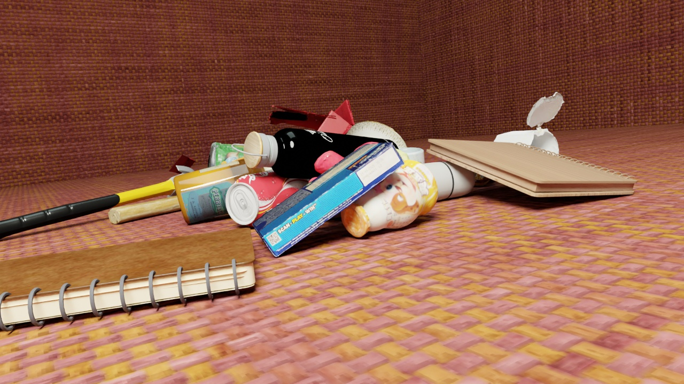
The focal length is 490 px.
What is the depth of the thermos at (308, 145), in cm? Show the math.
Edges: (243, 149), (391, 141)
Actual size parallel to the image plane ≈ 18.8 cm
Apparent size = √((391 − 243)² + (149 − 141)²) = 148 px
Depth = focal length × actual size ÷ apparent size = 490 × 18.8 ÷ 148 = 62.2 cm
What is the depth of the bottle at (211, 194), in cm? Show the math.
Edges: (176, 193), (264, 170)
Actual size parallel to the image plane ≈ 12.8 cm
Apparent size = √((264 − 176)² + (193 − 170)²) = 91 px
Depth = focal length × actual size ÷ apparent size = 490 × 12.8 ÷ 91 = 68.9 cm
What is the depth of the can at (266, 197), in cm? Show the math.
Edges: (238, 224), (299, 179)
Actual size parallel to the image plane ≈ 9.6 cm
Apparent size = √((299 − 238)² + (224 − 179)²) = 76 px
Depth = focal length × actual size ÷ apparent size = 490 × 9.6 ÷ 76 = 61.9 cm
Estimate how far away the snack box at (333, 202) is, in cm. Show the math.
Edges: (263, 241), (394, 147)
Actual size parallel to the image plane ≈ 15.8 cm
Apparent size = √((394 − 263)² + (241 − 147)²) = 161 px
Depth = focal length × actual size ÷ apparent size = 490 × 15.8 ÷ 161 = 48.1 cm
